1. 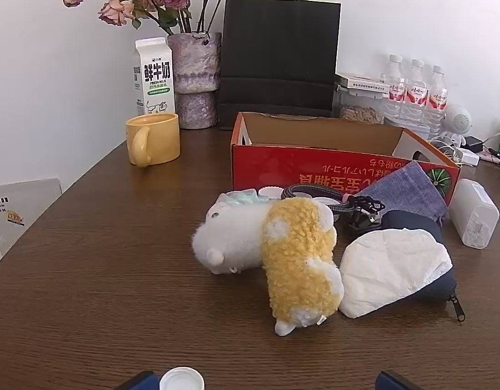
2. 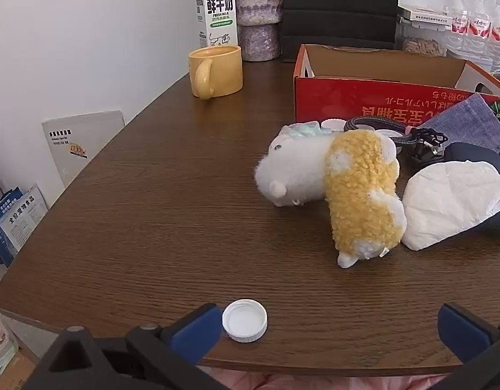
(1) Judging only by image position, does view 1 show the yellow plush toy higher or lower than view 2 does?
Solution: lower
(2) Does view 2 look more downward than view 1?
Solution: yes
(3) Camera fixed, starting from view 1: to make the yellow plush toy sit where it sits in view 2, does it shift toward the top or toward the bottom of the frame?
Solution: toward the top
